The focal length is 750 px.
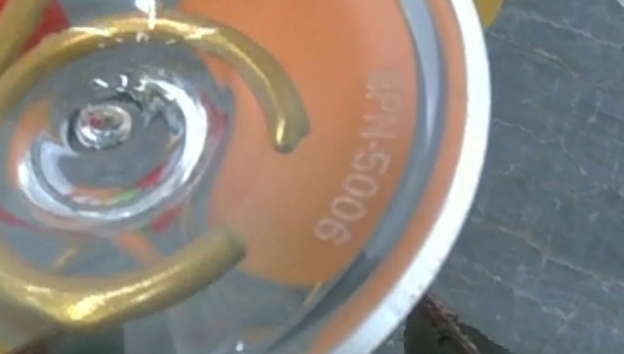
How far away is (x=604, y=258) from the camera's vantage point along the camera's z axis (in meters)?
0.420

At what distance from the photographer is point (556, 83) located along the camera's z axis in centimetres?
46.9

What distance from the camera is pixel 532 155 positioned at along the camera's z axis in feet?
1.466

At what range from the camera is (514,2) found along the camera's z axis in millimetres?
494

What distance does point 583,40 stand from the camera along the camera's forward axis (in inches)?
19.00

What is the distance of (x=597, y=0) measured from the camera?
49.6 centimetres
